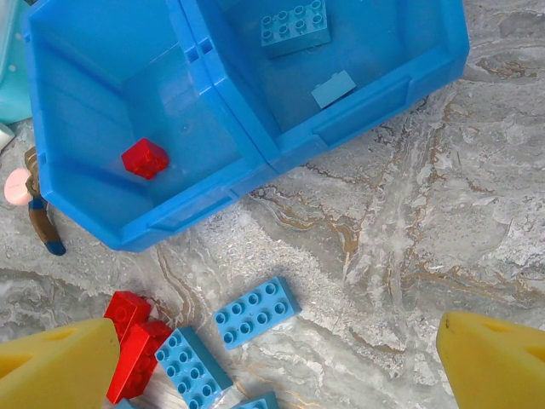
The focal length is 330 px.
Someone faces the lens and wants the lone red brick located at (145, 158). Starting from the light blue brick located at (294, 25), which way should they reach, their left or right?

right

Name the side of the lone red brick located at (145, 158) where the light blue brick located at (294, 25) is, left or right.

right

